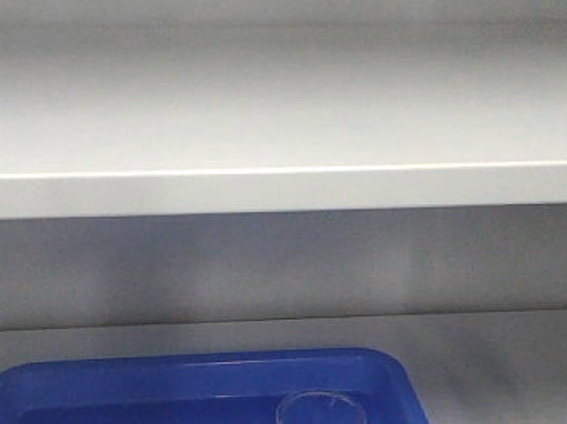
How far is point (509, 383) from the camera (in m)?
0.67
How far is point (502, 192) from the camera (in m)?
0.33
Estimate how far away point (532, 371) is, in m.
0.69
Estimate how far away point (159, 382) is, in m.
0.63
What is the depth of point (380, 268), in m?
0.76
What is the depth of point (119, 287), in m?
0.74
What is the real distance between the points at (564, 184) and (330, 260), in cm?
42.1
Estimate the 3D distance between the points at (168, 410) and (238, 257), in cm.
18.0
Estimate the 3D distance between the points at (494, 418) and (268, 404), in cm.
18.3
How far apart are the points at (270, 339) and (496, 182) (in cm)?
42.1
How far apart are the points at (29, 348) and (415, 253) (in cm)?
37.4
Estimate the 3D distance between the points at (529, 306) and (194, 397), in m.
0.37
